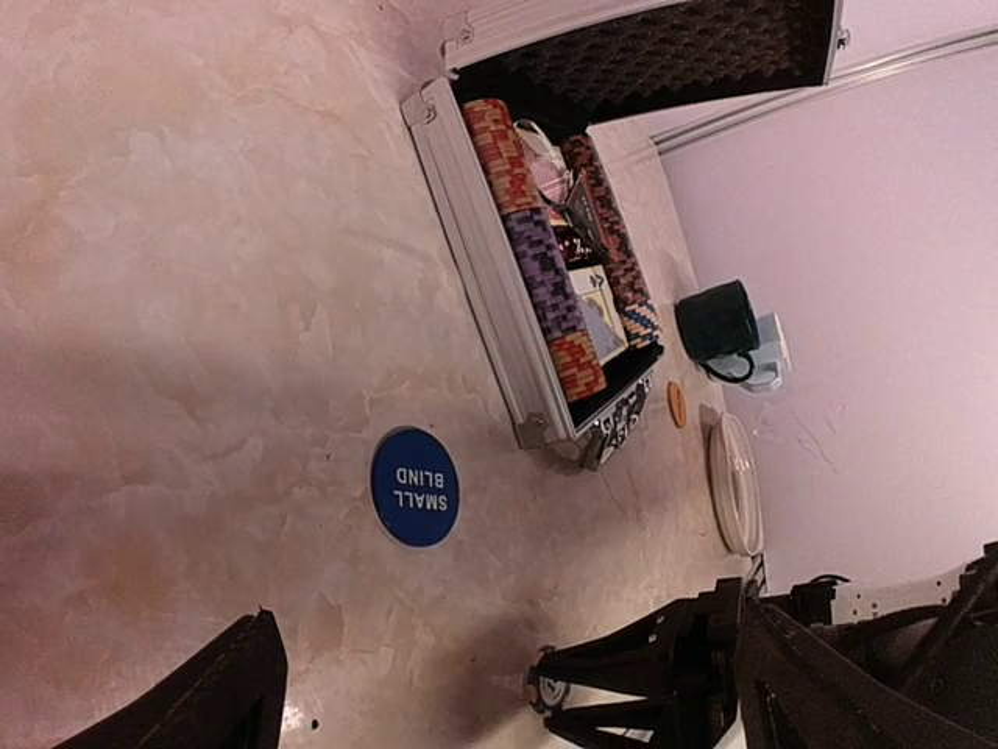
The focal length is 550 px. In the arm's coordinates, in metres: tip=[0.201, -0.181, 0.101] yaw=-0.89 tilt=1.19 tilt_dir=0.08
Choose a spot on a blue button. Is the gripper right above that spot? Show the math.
Blue button: at (414, 475)
Where the gripper would land: (247, 621)
Offset right in the picture ~ 0.070 m
Offset up in the picture ~ 0.062 m
Picture right, in the arm's axes = (cos(yaw), sin(yaw)) = (cos(-0.89), sin(-0.89)) = (0.629, -0.777)
Picture up, in the arm's axes = (-sin(yaw), cos(yaw)) = (0.777, 0.629)
Move = offset right * picture right + offset up * picture up = 0.070 * (0.629, -0.777) + 0.062 * (0.777, 0.629) = (0.092, -0.015) m
Goal = tip + move = (0.201, -0.181) + (0.092, -0.015) = (0.293, -0.196) m
Distance to move = sqrt(0.092**2 + (-0.015)**2) = 0.093 m
Lined up (within 0.02 m)? 0.093 >= 0.02, so no
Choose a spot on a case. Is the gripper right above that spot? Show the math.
Case: at (577, 66)
Where the gripper would land: (247, 621)
Offset right in the picture ~ 0.115 m
Offset up in the picture ~ 0.320 m
Picture right, in the arm's axes = (cos(yaw), sin(yaw)) = (cos(-0.89), sin(-0.89)) = (0.629, -0.777)
Picture up, in the arm's axes = (-sin(yaw), cos(yaw)) = (0.777, 0.629)
Move = offset right * picture right + offset up * picture up = 0.115 * (0.629, -0.777) + 0.320 * (0.777, 0.629) = (0.321, 0.112) m
Goal = tip + move = (0.201, -0.181) + (0.321, 0.112) = (0.522, -0.069) m
Distance to move = sqrt(0.321**2 + 0.112**2) = 0.340 m
Lined up (within 0.02 m)? 0.340 >= 0.02, so no
